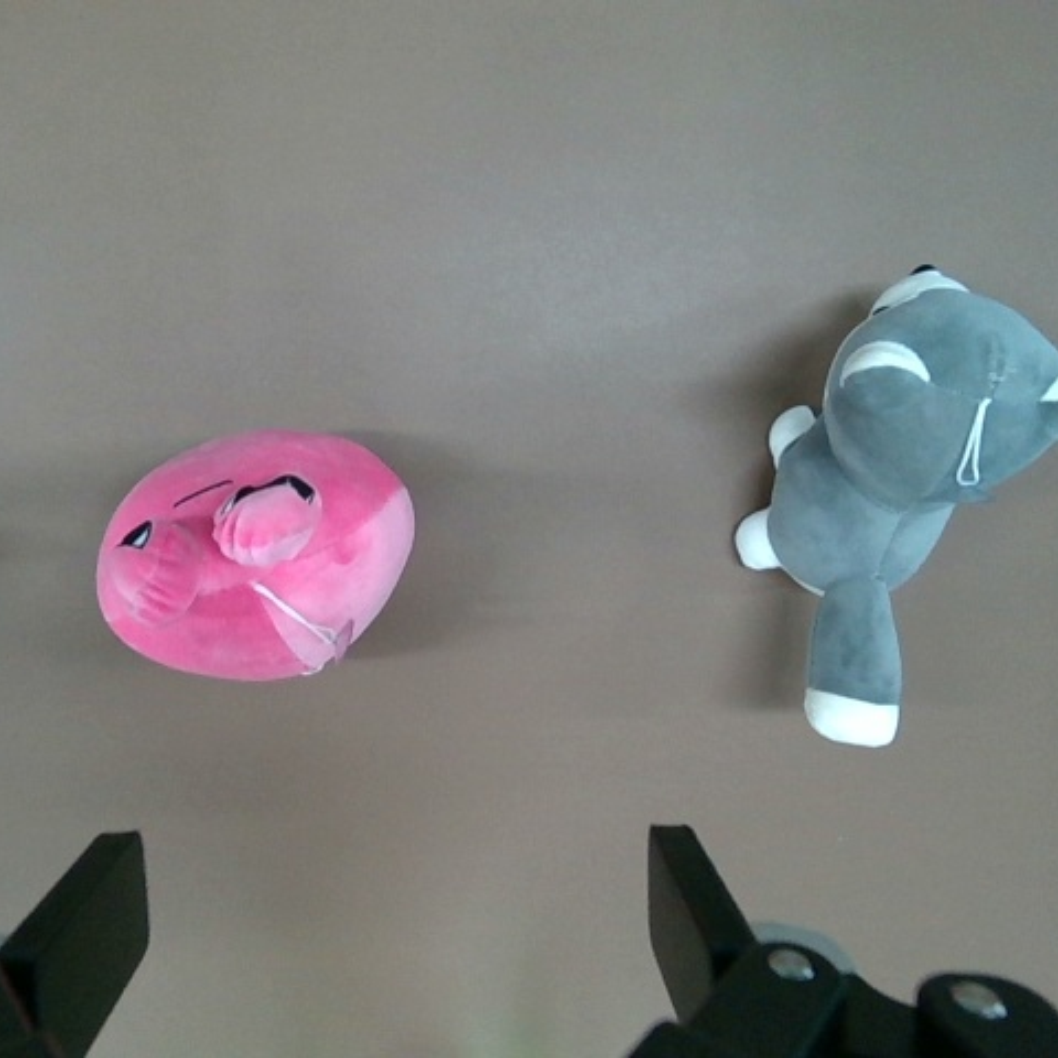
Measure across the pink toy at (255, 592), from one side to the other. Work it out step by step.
Real span ≈ 14.4 cm
Edge pixels: (255, 433), (255, 679)
Apparent span = 679 - 433 = 246 px
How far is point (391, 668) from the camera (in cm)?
60.8
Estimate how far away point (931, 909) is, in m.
0.642
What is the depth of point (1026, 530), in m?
0.582
